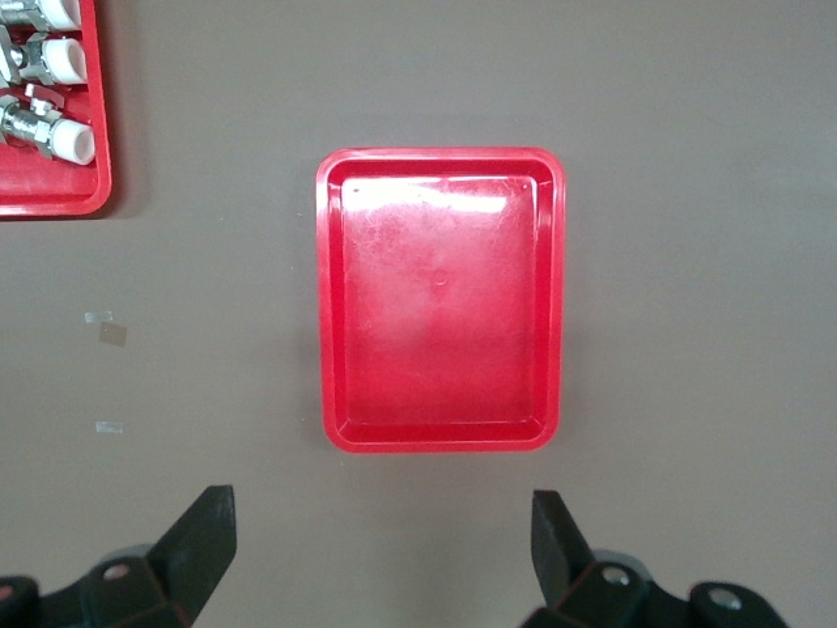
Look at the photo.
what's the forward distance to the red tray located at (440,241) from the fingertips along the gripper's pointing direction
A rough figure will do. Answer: 42 centimeters.
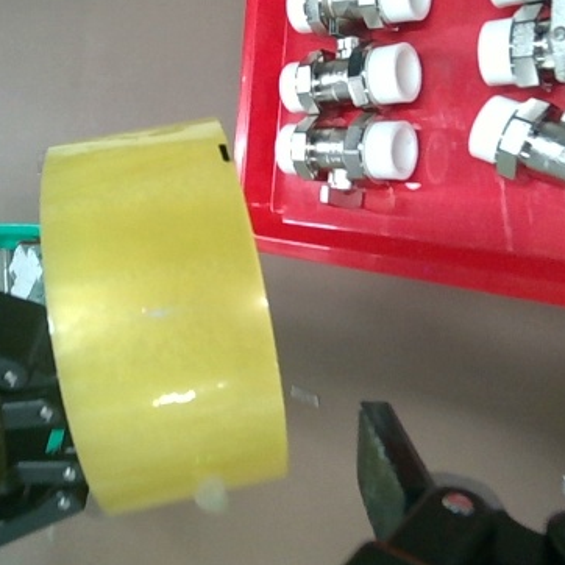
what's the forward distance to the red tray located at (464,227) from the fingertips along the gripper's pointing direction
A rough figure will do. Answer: 25 centimeters.
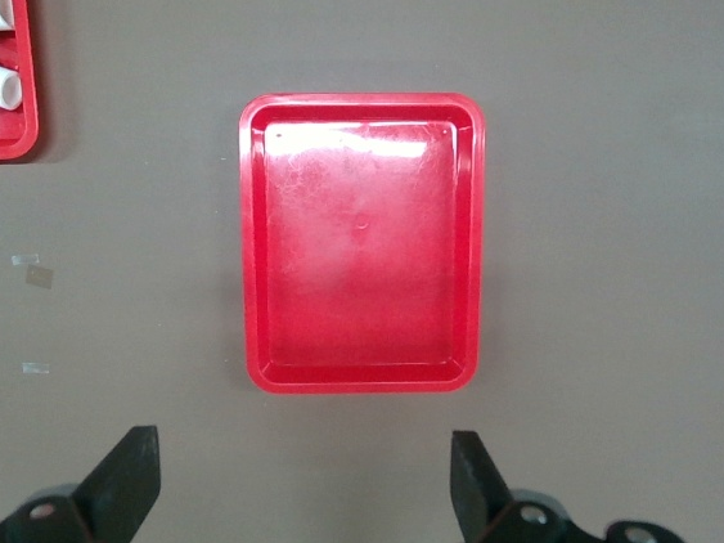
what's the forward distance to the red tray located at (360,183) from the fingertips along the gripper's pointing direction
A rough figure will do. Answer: 42 centimeters.
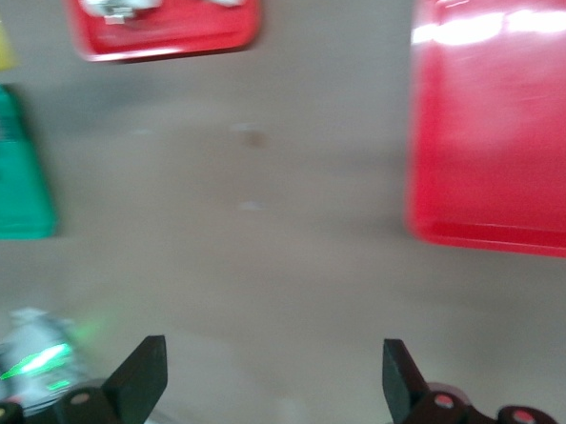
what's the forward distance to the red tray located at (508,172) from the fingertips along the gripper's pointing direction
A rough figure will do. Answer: 31 centimeters.
